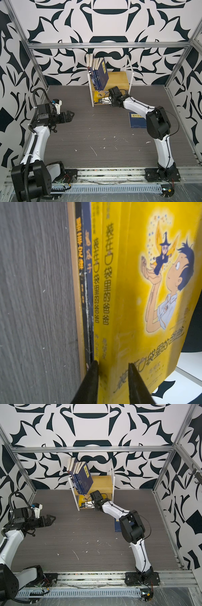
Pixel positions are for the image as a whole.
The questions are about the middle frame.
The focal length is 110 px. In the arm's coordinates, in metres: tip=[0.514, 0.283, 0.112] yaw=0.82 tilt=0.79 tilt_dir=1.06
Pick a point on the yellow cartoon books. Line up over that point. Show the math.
Yellow cartoon books: pixel (163, 289)
Going straight down, the gripper lands at: (115, 369)
Error right in the image ≈ 0.052 m
Error up in the image ≈ 0.057 m
Image right, in the arm's axes = (cos(yaw), sin(yaw)) = (cos(0.82), sin(0.82)) = (0.682, 0.731)
Image up, in the arm's axes = (-sin(yaw), cos(yaw)) = (-0.731, 0.682)
Move = error right × image right + error up × image up = 0.052 × (0.682, 0.731) + 0.057 × (-0.731, 0.682) = (-0.006, 0.077) m
Target = tip + move = (0.514, 0.283) + (-0.006, 0.077) = (0.508, 0.360) m
Distance to move = √((-0.006)² + 0.077²) = 0.077 m
Lined up before moving (within 0.02 m)? 0.077 ≥ 0.02, so no
